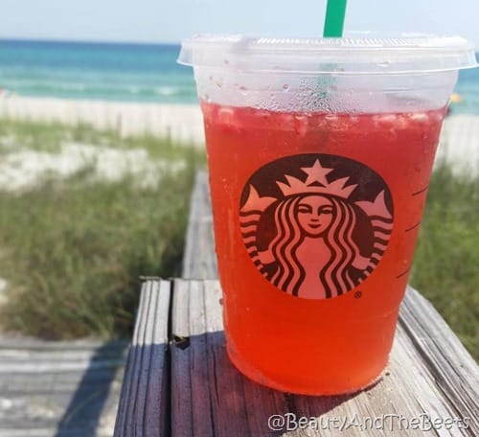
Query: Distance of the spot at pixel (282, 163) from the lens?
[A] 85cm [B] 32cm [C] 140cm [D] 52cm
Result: B
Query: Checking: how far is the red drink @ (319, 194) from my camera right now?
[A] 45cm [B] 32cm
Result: B
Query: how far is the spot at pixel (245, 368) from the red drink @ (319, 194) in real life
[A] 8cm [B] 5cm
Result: A
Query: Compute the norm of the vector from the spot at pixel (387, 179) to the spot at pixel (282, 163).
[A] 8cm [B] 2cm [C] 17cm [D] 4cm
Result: D
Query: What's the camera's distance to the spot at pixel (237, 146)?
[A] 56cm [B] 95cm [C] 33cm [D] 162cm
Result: C
